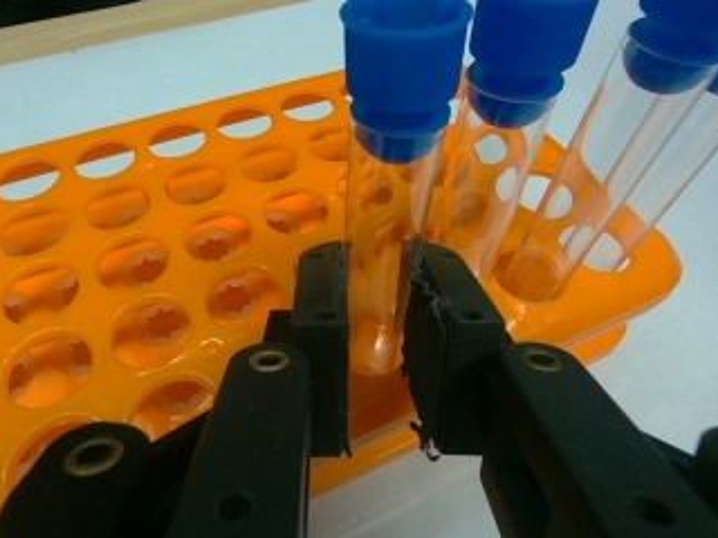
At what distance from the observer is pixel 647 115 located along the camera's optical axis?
0.269 feet

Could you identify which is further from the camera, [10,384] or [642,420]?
[642,420]

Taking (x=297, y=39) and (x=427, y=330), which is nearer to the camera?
(x=427, y=330)

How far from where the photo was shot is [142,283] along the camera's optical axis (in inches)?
4.91

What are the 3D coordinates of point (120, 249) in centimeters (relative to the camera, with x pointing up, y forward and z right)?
(0.5, 12.6, -6.4)

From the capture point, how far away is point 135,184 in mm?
138

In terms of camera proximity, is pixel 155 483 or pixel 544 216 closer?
pixel 155 483

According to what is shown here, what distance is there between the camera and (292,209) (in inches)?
5.48

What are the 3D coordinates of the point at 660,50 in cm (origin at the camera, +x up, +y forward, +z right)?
(3.2, 7.3, 4.4)

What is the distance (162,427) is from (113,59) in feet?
0.81

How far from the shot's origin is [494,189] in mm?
89

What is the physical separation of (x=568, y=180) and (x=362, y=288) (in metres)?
0.05

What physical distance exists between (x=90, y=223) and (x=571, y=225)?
0.403 ft

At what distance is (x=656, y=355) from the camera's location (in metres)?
0.17

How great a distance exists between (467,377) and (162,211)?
9.7 centimetres

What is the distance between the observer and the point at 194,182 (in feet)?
0.47

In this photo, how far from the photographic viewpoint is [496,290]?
12.1 centimetres

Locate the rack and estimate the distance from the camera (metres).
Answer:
(77, 279), 0.119 metres
